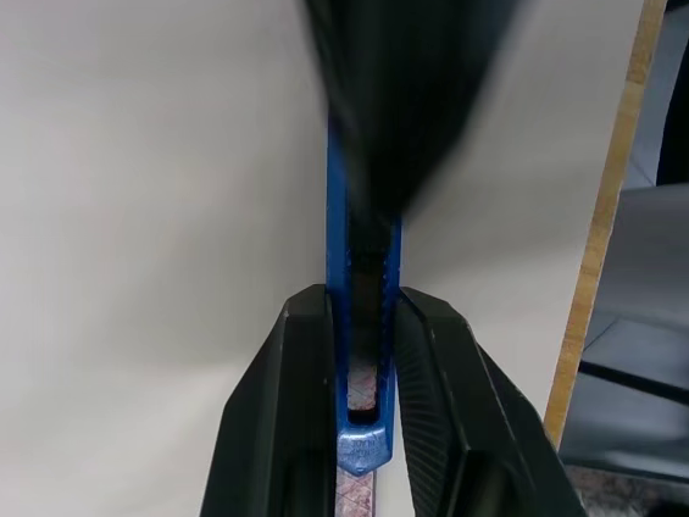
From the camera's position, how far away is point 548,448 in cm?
6.2

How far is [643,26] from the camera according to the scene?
0.104 metres

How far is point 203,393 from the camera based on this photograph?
10.3 centimetres

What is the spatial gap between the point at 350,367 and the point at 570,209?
0.058 m

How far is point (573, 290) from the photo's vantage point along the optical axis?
0.107 m

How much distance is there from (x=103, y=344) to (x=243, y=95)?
0.205 feet

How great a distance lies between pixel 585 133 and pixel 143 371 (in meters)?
0.108

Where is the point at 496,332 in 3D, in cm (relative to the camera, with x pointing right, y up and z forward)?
(3.3, -1.6, 10.5)

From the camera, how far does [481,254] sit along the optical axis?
0.103 metres

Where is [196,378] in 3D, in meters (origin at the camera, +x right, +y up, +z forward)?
(-0.032, -0.026, 0.103)

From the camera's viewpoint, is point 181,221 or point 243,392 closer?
point 243,392

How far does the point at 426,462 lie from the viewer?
0.237 ft

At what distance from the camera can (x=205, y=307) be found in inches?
4.03

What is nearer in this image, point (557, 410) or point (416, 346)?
point (416, 346)

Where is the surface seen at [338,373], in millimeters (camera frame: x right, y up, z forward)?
(-1, -23, 97)

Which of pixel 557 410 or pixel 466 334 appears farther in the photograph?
pixel 557 410

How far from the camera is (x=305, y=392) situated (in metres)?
0.066

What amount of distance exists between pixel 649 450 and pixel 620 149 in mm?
948

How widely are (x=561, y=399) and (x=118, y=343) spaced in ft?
0.347

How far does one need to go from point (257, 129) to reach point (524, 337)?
73 millimetres

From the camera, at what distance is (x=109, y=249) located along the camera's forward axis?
10.3 centimetres
